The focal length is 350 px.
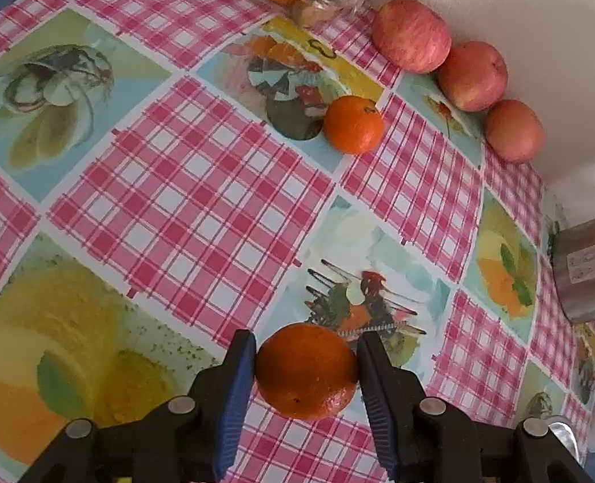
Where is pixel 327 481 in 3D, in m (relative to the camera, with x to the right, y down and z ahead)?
(0.016, 0.133, 0.161)

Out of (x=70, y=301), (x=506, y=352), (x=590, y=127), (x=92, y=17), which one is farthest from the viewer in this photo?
(x=590, y=127)

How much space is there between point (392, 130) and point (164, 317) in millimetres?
210

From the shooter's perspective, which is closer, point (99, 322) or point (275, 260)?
point (99, 322)

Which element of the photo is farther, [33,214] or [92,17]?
[92,17]

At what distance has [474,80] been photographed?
0.284m

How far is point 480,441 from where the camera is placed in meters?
0.064

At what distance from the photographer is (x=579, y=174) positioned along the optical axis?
13.78 inches

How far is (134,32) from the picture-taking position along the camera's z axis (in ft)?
0.610

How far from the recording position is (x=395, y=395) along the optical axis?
7.8cm

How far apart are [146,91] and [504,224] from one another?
319 mm

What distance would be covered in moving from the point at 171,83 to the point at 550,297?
40.5 centimetres

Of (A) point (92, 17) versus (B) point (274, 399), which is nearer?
(B) point (274, 399)

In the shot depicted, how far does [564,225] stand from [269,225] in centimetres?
43.3

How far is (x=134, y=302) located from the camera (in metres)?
0.150

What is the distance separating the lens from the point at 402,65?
0.285 meters

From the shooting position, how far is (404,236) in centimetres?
23.2

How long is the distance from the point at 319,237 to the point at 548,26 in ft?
1.100

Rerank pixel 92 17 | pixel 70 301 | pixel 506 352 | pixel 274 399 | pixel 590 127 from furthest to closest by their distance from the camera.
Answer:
pixel 590 127
pixel 506 352
pixel 92 17
pixel 70 301
pixel 274 399

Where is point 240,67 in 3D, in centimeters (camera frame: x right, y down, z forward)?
(-3.8, -11.7, 21.3)

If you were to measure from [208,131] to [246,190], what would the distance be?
0.042m

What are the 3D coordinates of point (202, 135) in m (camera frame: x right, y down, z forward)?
(-0.054, -0.061, 0.189)

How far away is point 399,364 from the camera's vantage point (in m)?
0.202
